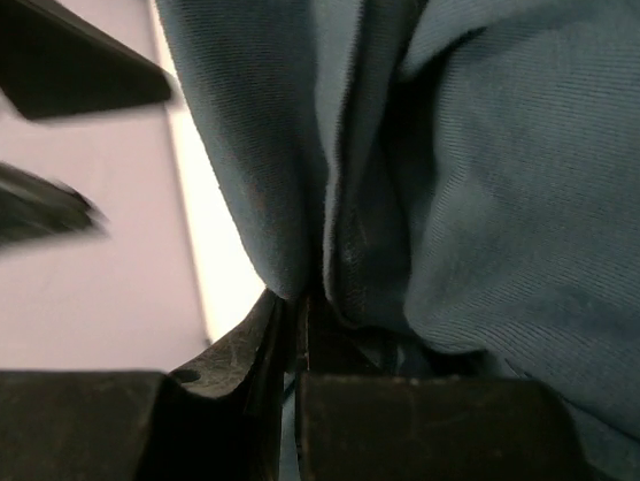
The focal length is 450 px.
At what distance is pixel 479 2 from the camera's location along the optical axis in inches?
2.82

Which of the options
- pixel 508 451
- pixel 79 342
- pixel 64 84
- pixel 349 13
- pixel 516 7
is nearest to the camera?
pixel 508 451

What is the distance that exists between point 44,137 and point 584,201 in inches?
21.72

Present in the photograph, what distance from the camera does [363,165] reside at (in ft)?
0.335

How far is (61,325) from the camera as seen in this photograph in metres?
0.537

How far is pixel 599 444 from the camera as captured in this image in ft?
0.213

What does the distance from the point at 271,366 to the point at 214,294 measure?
41.2 cm

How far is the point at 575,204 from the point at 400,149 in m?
0.044

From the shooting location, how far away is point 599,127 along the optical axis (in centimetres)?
6.9

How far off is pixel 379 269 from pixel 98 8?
1.718ft

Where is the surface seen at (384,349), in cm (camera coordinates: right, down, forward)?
(1.6, 2.7, 11.4)

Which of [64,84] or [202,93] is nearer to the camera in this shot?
[202,93]

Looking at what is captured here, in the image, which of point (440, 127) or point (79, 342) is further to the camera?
point (79, 342)

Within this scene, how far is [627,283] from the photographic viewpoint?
0.227 feet

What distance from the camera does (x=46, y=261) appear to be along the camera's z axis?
51.5cm

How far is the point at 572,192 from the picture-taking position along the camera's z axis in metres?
0.075

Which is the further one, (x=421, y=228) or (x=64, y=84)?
(x=64, y=84)

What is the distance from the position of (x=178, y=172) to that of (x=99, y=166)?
0.293 feet

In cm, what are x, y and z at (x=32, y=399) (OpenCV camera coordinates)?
(-2.1, 1.2, 3.2)

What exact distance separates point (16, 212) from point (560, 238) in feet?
0.419

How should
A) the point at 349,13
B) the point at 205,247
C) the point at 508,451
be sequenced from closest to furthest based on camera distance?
the point at 508,451 → the point at 349,13 → the point at 205,247

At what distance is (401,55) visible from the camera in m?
0.096

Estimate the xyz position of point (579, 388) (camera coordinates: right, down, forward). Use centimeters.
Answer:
(3.8, 2.2, 6.7)
